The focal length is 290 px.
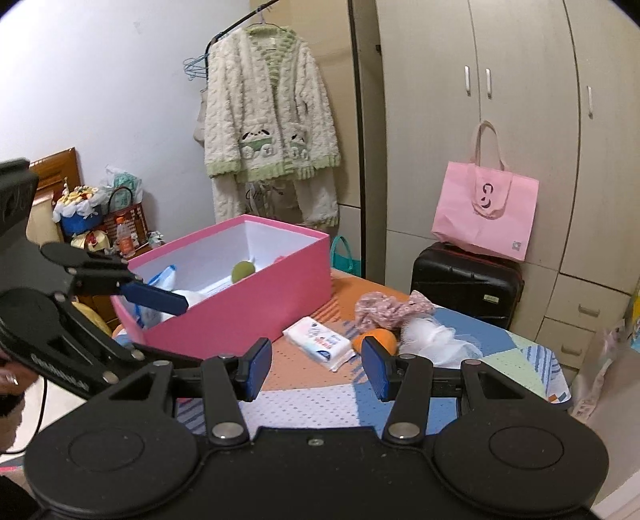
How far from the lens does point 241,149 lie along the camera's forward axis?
99.5 centimetres

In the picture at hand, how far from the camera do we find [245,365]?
105mm

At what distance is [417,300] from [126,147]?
1493 mm

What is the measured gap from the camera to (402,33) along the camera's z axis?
749mm

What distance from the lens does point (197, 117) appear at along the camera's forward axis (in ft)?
4.45

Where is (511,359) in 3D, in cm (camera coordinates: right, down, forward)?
(25.6, 10.7, 31.8)

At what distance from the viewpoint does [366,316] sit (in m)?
0.39

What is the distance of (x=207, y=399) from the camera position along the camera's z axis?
0.07m

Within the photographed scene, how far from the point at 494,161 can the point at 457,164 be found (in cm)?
13.0

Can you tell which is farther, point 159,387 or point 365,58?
point 365,58

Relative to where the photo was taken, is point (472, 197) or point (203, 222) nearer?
point (472, 197)

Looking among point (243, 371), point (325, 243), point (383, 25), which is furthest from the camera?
point (383, 25)

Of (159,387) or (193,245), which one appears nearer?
(159,387)

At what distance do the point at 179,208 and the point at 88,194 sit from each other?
0.57 m

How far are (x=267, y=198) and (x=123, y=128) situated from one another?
894 mm

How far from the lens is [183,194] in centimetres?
147.8

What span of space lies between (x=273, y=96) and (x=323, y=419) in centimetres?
110.9

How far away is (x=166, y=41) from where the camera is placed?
1022 mm

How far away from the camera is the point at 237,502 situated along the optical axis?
37mm

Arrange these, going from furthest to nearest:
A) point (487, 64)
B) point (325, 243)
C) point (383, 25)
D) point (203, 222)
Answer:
point (203, 222) → point (383, 25) → point (487, 64) → point (325, 243)

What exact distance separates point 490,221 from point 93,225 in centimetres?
152.5

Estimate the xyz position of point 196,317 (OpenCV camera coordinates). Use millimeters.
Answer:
(-120, 40, 283)

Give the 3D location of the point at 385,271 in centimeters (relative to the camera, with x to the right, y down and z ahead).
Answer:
(29.7, -2.9, 124.6)
